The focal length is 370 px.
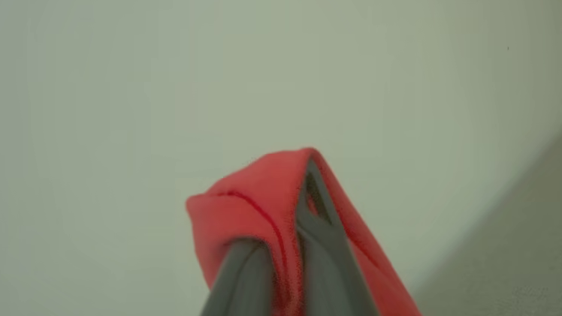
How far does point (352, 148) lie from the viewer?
1.370 feet

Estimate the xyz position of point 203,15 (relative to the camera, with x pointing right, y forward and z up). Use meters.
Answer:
(-0.065, 0.315, 0.121)

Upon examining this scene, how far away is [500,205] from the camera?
0.52 metres

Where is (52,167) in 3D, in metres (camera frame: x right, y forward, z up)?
(-0.169, 0.272, -0.007)

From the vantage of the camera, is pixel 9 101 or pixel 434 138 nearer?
pixel 9 101

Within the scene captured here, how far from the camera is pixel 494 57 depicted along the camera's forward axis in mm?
519

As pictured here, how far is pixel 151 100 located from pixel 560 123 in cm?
65.6

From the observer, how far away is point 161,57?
0.988ft

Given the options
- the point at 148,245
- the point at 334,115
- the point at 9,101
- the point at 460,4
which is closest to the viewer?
the point at 9,101

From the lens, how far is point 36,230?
0.27 metres

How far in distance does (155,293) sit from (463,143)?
0.42 meters

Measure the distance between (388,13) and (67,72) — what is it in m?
0.33

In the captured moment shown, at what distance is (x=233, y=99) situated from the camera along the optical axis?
33.9 cm

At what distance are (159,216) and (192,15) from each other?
172 millimetres

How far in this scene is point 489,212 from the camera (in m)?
0.52

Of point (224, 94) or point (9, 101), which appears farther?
point (224, 94)

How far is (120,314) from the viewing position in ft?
1.04

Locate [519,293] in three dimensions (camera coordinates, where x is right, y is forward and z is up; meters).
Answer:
(0.231, 0.367, -0.132)

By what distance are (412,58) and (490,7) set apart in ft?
0.53

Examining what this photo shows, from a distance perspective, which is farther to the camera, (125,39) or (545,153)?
(545,153)

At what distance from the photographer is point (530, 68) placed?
566 mm

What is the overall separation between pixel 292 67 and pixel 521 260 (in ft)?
1.05

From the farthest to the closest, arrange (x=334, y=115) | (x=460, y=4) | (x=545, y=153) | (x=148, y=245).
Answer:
(x=545, y=153) → (x=460, y=4) → (x=334, y=115) → (x=148, y=245)
